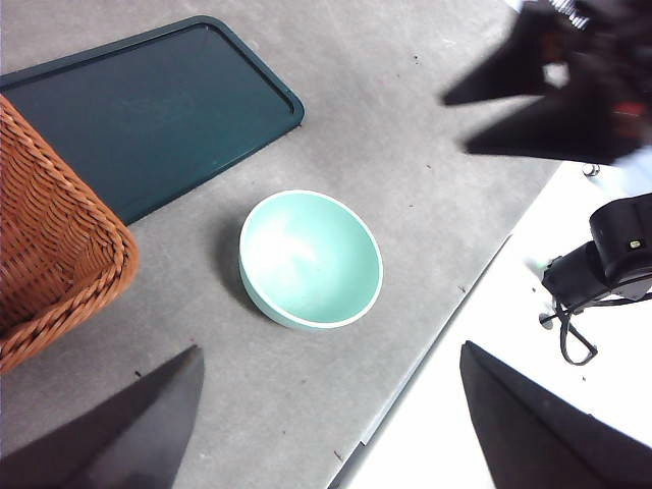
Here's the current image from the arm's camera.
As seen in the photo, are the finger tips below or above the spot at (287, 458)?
Above

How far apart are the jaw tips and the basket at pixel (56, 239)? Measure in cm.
27.6 cm

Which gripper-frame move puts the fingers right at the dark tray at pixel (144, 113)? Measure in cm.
Left by 17.3 cm, up by 3.5 cm and forward by 33.1 cm

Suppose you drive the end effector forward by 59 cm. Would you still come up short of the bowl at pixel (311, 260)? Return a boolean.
False

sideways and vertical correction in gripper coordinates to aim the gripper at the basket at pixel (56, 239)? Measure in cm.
Left by 19.1 cm and down by 3.7 cm

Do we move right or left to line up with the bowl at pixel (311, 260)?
Left

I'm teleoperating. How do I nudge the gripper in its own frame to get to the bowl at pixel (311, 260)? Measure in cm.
Left by 2.2 cm, down by 9.2 cm and forward by 29.2 cm

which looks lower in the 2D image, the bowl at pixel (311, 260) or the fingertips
The fingertips

